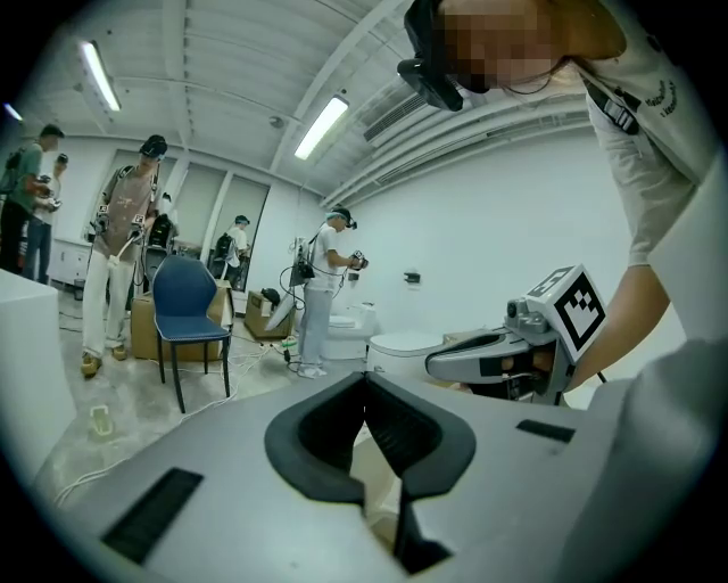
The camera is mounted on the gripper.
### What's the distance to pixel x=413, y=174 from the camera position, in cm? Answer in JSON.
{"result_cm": 211.2}

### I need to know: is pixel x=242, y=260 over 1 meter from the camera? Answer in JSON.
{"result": true}

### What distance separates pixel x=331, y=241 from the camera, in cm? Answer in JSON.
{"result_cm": 136.8}

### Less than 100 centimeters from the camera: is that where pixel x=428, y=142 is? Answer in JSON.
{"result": false}

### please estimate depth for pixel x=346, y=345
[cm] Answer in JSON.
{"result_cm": 193.9}

